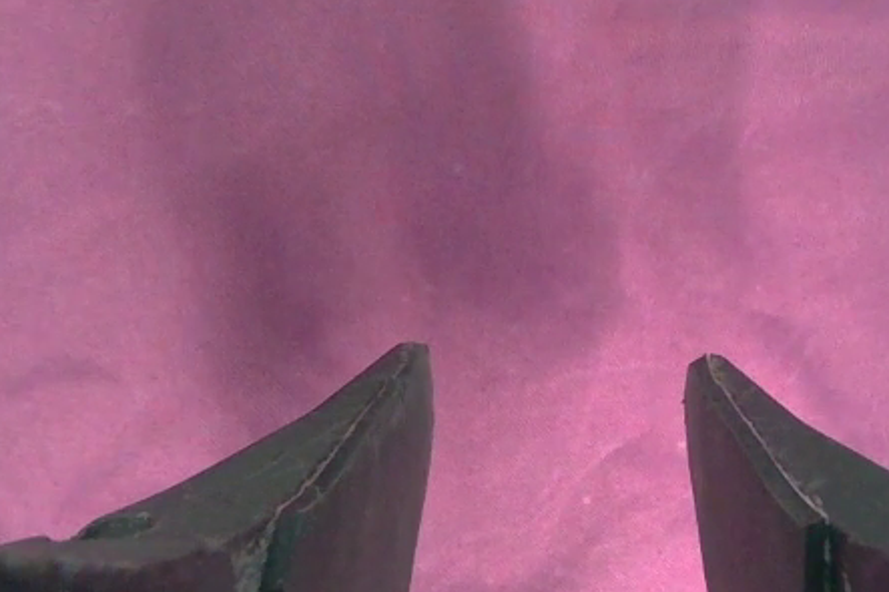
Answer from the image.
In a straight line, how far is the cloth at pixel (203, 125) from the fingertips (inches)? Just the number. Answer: 2.8
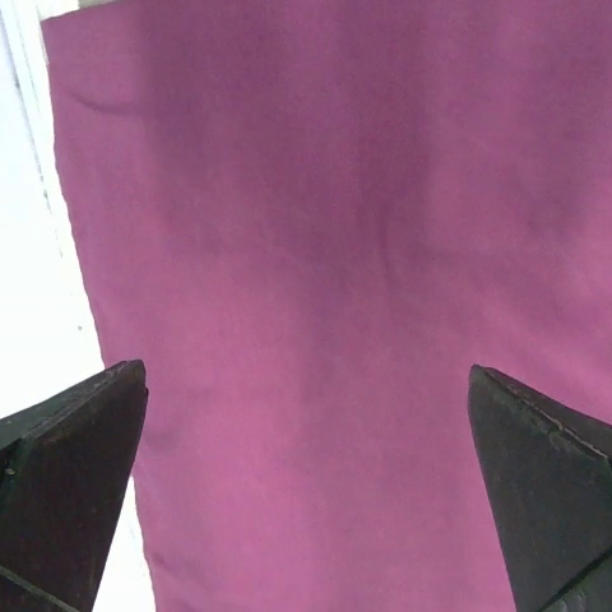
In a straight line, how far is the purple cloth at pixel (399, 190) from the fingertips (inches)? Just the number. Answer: 3.1
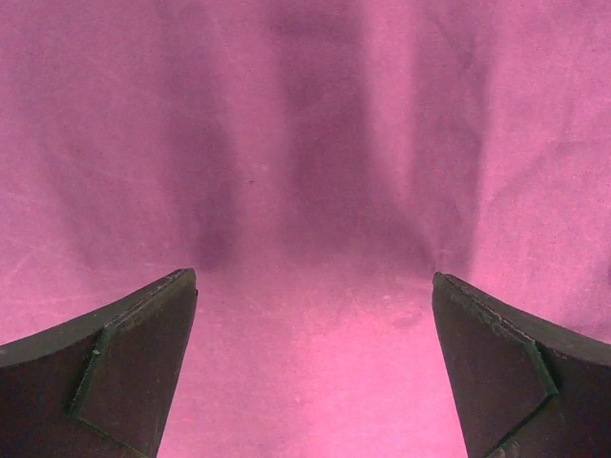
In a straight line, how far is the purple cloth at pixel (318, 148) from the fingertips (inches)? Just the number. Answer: 1.9
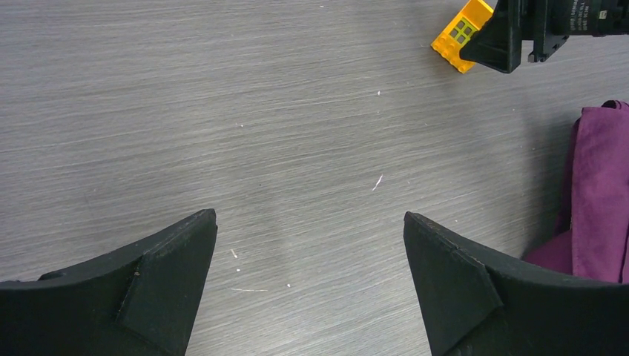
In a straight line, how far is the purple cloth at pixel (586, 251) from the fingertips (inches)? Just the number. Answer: 14.7
